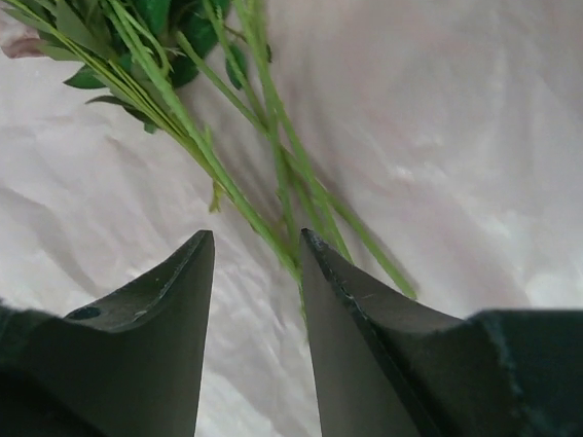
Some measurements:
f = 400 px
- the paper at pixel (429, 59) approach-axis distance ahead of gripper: 0.128 meters
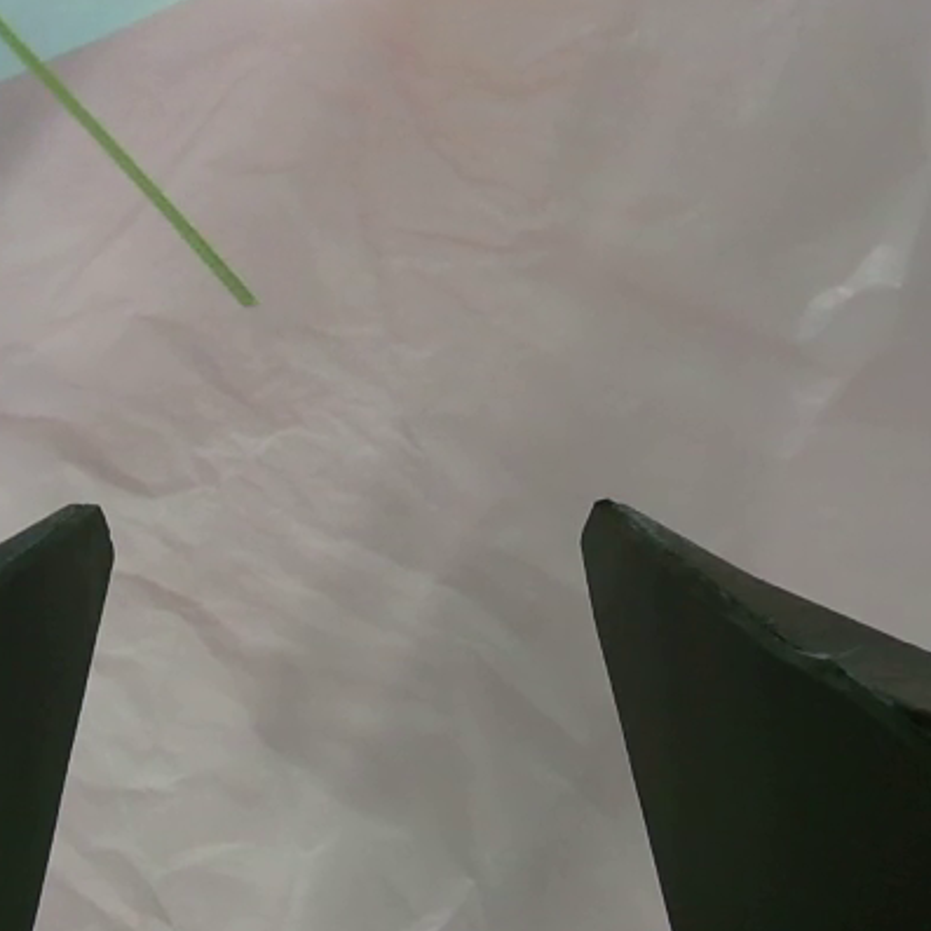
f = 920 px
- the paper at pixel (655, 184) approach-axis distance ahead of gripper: 0.245 meters
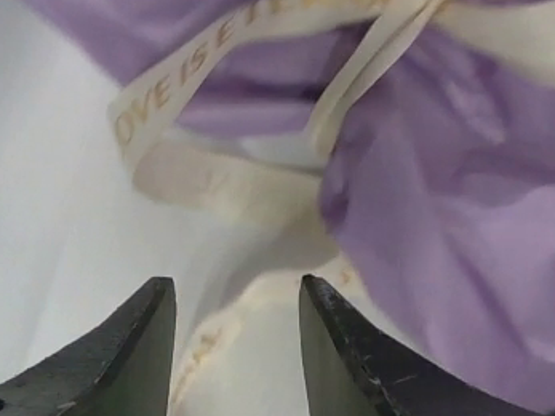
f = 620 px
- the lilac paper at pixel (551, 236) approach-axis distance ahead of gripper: 0.020 meters
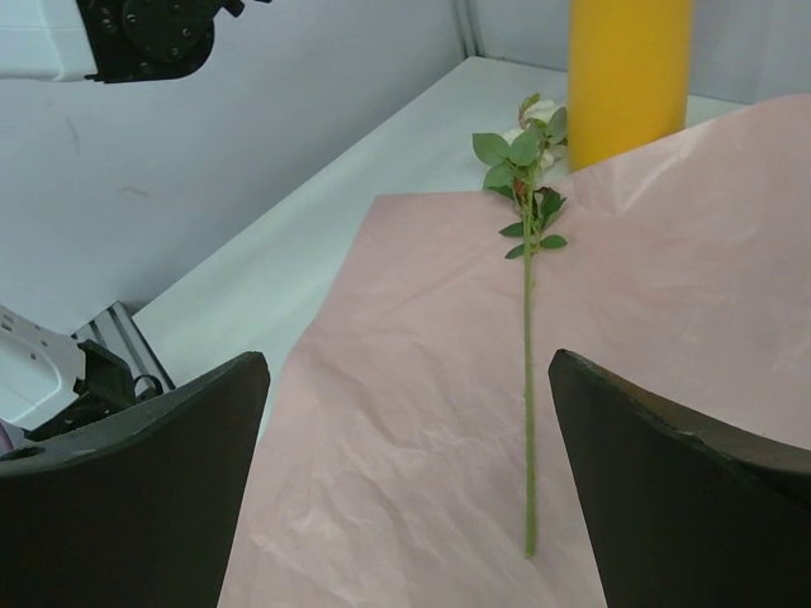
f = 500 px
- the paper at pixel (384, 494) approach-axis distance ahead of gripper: 0.051 meters
